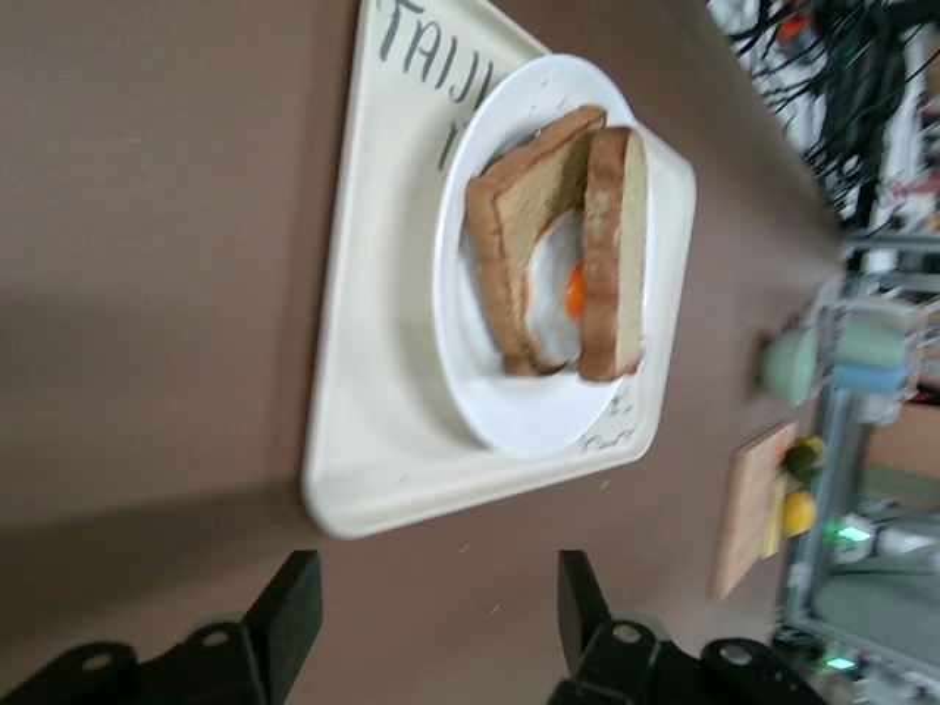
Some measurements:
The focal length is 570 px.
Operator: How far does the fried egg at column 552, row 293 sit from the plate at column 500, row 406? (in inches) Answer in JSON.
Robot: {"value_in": 3.0}
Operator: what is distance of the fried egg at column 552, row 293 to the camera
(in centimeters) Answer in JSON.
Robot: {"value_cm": 32.5}
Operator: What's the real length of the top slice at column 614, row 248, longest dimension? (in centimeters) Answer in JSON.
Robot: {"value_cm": 13.4}
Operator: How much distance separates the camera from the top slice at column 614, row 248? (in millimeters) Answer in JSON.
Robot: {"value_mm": 293}
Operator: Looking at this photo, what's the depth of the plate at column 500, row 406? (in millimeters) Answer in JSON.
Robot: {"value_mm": 347}
